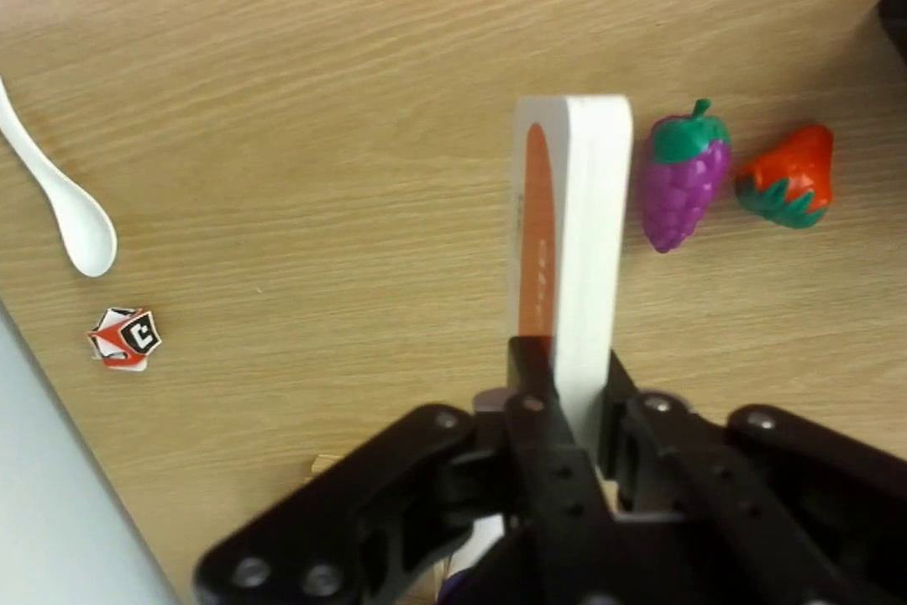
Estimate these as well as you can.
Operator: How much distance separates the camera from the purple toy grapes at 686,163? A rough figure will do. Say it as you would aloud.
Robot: thirty centimetres
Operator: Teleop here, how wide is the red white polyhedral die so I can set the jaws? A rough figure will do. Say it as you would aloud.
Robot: five centimetres
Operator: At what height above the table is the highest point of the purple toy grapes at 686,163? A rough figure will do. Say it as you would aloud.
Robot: five centimetres
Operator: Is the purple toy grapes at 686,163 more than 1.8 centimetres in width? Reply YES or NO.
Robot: YES
